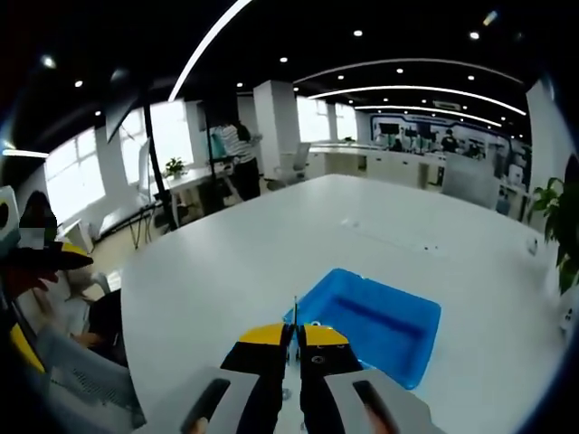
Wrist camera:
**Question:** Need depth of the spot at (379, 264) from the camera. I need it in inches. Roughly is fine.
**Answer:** ~13 in

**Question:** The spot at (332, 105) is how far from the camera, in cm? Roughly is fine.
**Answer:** ~434 cm

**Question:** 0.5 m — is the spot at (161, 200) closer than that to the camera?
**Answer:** no

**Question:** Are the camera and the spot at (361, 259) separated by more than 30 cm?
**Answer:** yes

